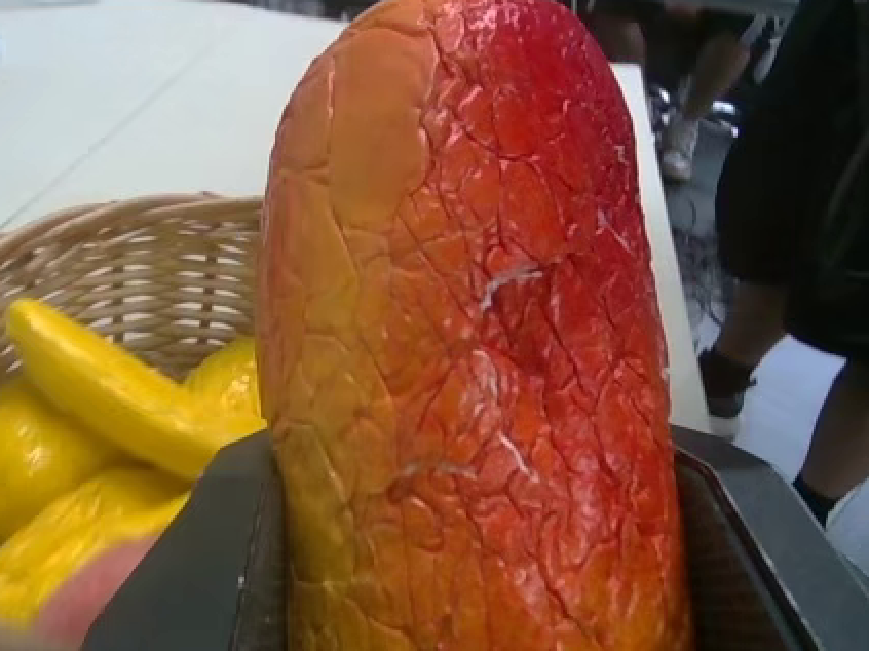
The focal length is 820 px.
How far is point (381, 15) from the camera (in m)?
0.083
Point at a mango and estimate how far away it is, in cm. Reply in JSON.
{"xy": [481, 446], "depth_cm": 6.9}
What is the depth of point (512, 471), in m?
0.069
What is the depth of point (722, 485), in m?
0.073
